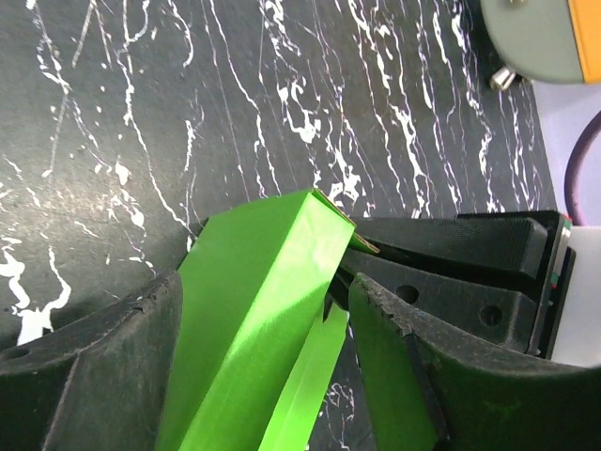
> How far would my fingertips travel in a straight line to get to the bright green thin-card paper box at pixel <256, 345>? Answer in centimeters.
2.5
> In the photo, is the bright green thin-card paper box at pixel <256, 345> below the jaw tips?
yes
